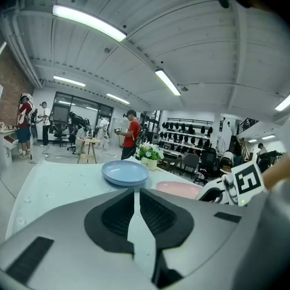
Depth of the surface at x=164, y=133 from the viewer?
3.737 m.

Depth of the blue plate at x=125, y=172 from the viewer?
0.465 m.

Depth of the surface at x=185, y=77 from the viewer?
1.996 m.

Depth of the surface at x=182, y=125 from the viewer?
3.202 m.

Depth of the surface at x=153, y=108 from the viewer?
4.840 m.

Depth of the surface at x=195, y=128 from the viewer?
3.132 m.

